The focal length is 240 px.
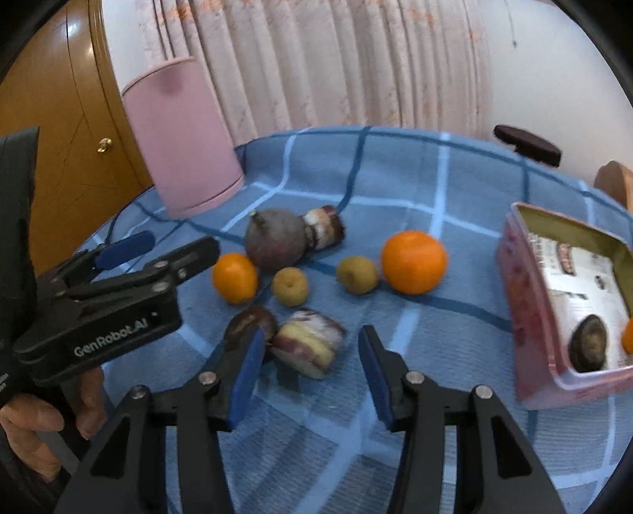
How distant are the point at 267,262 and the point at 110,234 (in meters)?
0.34

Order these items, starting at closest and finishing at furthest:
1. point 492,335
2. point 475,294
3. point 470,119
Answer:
point 492,335 < point 475,294 < point 470,119

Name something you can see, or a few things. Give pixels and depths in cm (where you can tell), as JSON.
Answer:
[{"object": "dark round fruit", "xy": [247, 322]}, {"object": "green fruit", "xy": [356, 274], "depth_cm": 15.6}, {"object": "yellow fruit", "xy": [289, 285], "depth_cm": 16.1}, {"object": "big purple fruit", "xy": [276, 237], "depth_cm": 17.1}, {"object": "pink tin", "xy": [526, 300]}]

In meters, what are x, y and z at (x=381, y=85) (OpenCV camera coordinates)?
(0.371, -0.953, 0.937)

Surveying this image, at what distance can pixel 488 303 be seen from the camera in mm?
138

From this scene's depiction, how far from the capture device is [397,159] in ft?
0.82

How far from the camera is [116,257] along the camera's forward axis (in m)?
0.15

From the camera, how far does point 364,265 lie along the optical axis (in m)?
0.16

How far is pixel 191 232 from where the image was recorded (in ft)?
0.90

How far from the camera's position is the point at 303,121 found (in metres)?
0.94

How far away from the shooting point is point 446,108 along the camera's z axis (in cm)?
123.6

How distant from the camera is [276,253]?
17.5 centimetres

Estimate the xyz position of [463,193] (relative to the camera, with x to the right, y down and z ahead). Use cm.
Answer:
(16.7, -8.4, 21.3)

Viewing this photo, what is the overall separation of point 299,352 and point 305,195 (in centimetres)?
22.1

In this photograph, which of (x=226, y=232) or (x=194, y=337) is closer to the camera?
(x=194, y=337)

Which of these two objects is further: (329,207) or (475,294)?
(329,207)

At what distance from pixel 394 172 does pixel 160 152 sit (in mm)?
298

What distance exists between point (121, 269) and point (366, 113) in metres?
1.28
